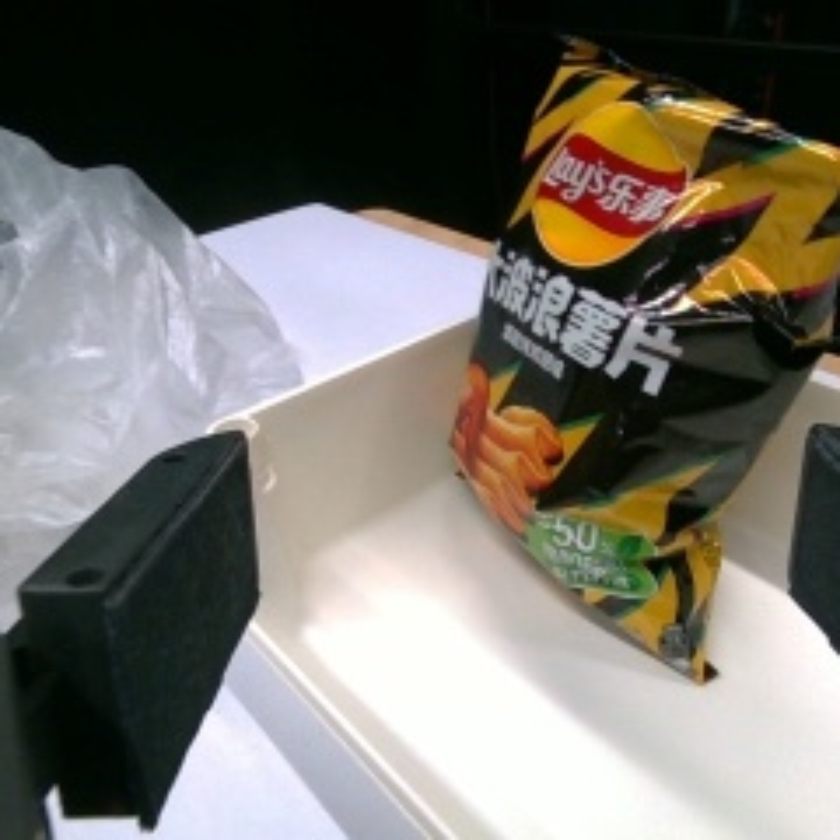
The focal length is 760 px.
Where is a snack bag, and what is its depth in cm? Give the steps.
Pixel: (656, 323)
Edges: (557, 579), (727, 105)
Span in pixels = sqrt((727 - 557)**2 + (579 - 105)**2) = 504 px
Physical span ~ 16.9 cm
Depth = focal length * physical span / span in pixels = 760 * 16.9 / 504 = 25.5 cm
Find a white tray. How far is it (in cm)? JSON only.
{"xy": [505, 726], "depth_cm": 26.5}
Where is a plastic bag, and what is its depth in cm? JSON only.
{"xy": [68, 337], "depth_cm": 31.8}
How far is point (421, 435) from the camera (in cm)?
35.7
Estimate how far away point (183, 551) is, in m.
0.076
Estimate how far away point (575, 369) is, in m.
0.259
